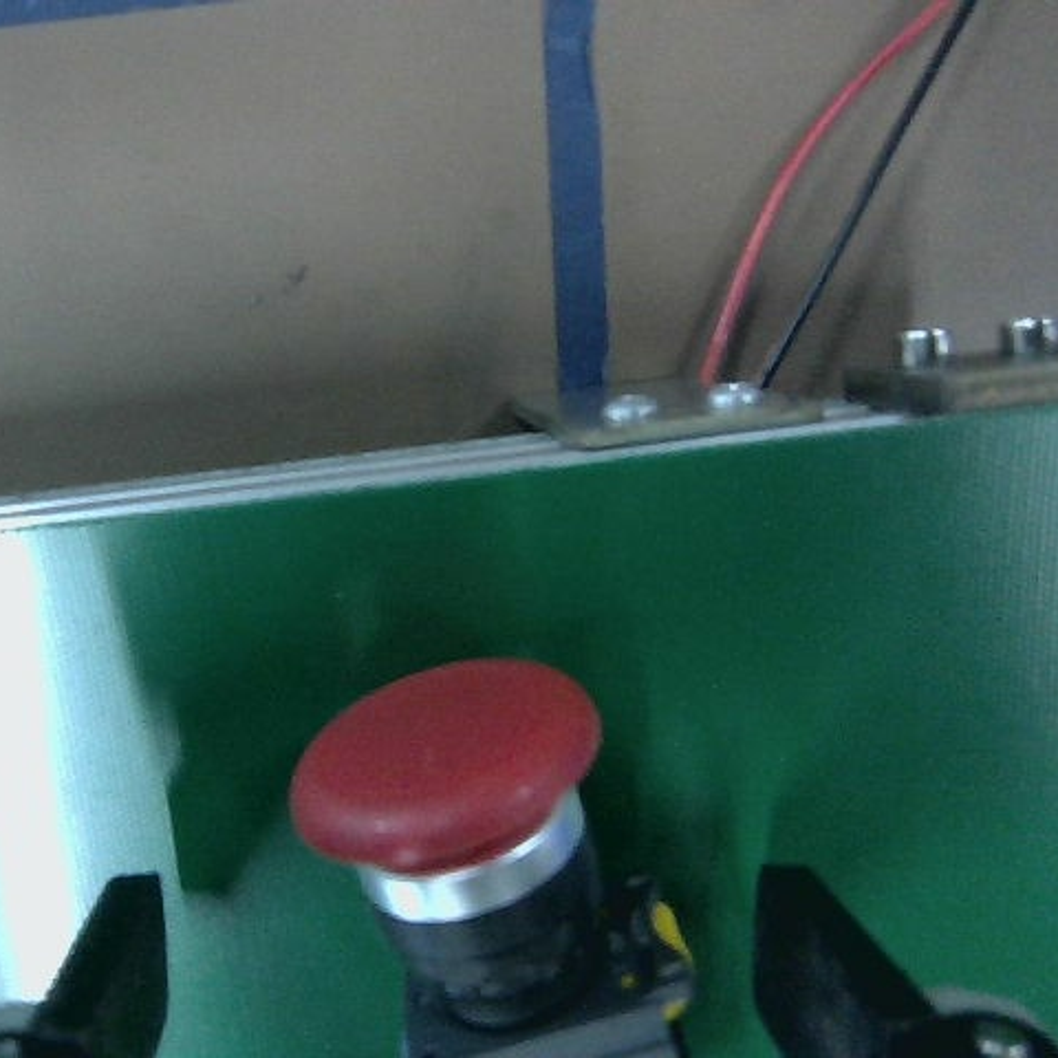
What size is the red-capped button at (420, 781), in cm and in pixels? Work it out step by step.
Physical span ≈ 4.0 cm
Opposite edges: (305, 839), (587, 698)
Span in the image = √((587 − 305)² + (839 − 698)²) = 315 px
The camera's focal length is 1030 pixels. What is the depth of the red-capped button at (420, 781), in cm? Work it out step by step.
Depth = focal length × physical span / span in the image = 1030 × 4.0 / 315 = 13.1 cm
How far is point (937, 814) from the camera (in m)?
0.149
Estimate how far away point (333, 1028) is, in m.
0.157
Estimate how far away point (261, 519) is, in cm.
14.1
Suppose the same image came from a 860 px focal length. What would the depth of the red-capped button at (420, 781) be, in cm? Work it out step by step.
Depth = focal length × physical span / span in the image = 860 × 4.0 / 315 = 10.9 cm
